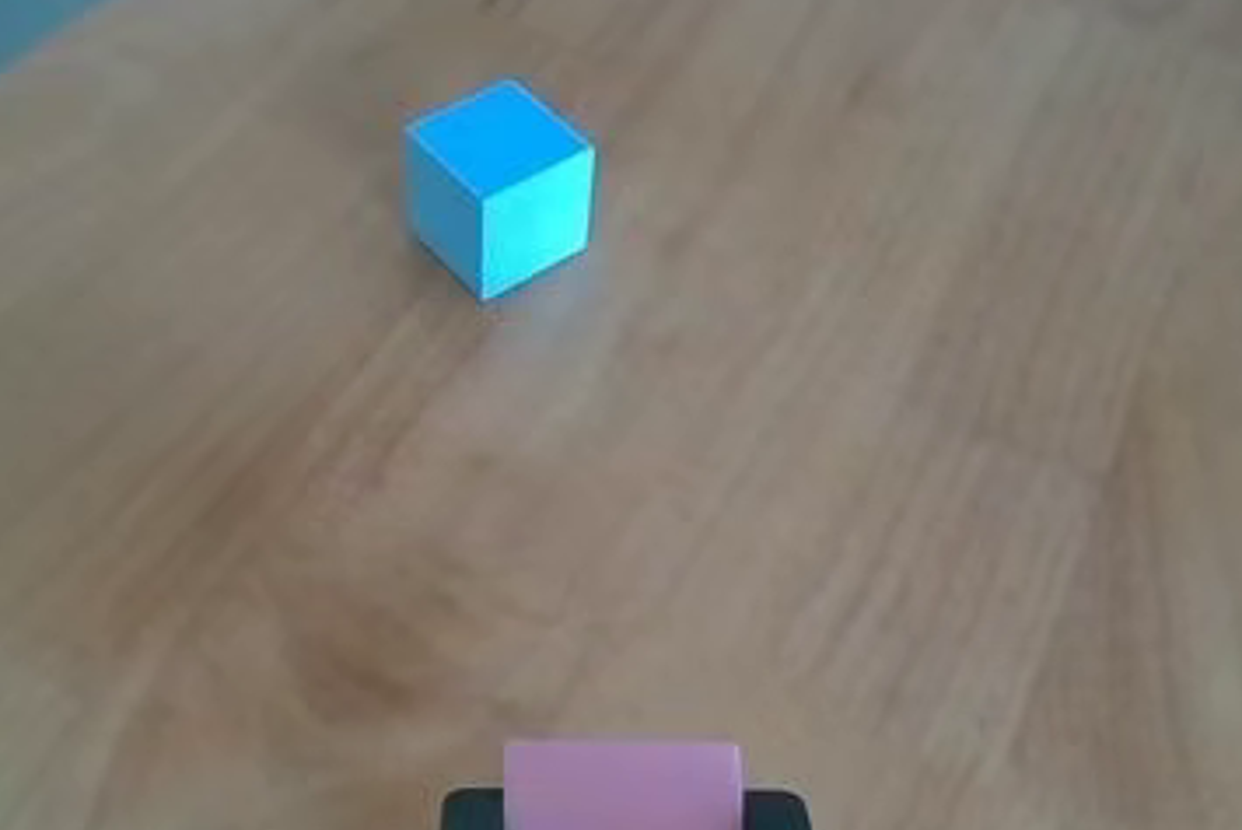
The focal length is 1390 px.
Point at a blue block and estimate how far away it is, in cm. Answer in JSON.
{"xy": [498, 166], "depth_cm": 29.6}
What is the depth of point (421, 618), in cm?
26.4
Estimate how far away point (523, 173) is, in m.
0.29
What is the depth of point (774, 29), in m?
0.38
